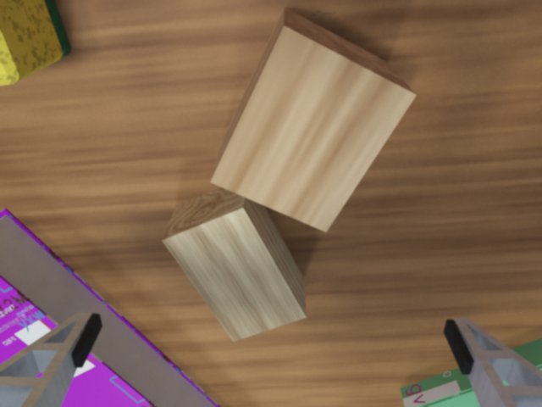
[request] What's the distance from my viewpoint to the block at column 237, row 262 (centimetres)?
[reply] 16.4 centimetres
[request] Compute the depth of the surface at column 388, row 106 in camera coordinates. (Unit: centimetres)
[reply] 12.1 centimetres
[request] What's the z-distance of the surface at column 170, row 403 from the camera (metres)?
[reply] 0.212 metres
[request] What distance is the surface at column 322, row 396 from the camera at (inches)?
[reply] 9.3 inches
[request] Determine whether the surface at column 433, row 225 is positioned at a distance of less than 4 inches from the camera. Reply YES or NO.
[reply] NO
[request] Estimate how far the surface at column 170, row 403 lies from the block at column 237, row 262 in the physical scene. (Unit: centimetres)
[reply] 9.3 centimetres
